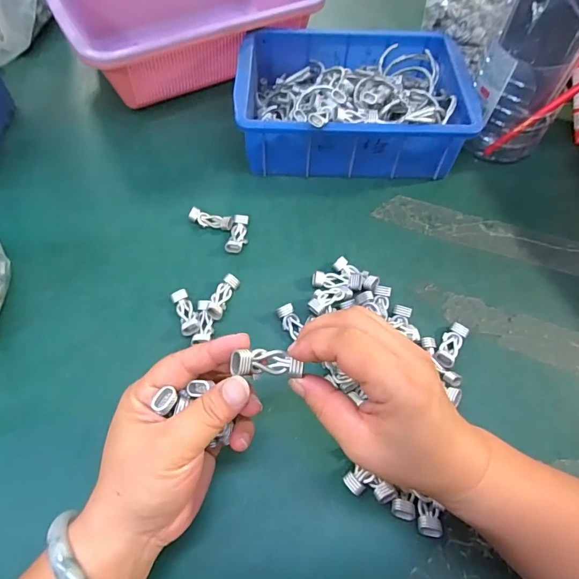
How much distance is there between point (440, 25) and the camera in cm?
47.9

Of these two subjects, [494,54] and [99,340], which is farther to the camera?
[494,54]

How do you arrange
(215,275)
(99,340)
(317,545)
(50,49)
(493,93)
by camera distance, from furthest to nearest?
(50,49)
(493,93)
(215,275)
(99,340)
(317,545)

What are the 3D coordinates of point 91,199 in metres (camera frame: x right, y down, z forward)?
(-0.213, -0.097, 0.433)

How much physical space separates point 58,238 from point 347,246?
0.286 m

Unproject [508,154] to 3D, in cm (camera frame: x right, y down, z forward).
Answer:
(24.9, -15.4, 45.9)

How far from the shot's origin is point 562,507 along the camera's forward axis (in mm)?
215

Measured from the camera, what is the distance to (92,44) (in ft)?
1.801

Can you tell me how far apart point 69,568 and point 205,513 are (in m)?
0.094

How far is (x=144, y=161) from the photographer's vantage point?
46.4 cm

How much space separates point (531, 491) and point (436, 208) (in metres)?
0.287

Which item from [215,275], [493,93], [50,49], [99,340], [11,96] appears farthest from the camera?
[50,49]

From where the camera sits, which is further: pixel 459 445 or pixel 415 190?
pixel 415 190

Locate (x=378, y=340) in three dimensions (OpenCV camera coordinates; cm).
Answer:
(4.7, 2.7, 21.2)

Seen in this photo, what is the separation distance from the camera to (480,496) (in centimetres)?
21.1

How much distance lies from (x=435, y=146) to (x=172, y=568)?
1.376 feet

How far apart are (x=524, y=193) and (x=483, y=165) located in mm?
55

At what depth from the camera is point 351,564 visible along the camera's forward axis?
0.265 m

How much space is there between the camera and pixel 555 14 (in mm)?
377

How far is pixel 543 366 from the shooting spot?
0.336 m

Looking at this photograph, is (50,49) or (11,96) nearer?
(11,96)

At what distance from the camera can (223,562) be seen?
26.3cm

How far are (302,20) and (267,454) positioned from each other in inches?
19.39
